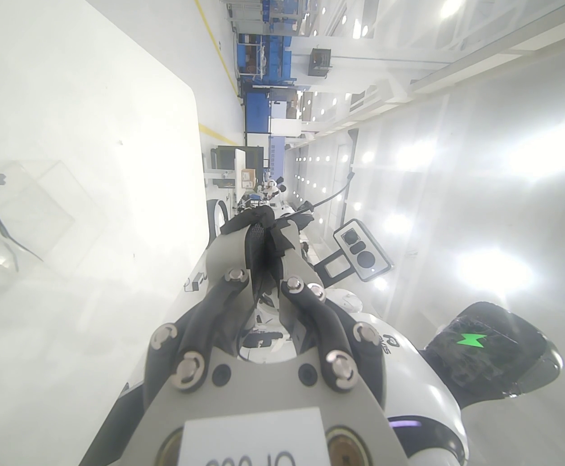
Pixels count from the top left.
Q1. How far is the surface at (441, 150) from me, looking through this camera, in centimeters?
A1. 424.5 cm.

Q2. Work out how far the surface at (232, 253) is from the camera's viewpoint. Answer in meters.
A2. 0.108 m.

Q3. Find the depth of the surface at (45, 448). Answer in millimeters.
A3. 219 mm.

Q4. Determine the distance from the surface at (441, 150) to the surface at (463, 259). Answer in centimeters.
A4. 216.8 cm.

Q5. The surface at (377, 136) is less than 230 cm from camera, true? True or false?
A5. False.

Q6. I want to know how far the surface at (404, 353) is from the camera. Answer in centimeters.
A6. 46.8 cm.

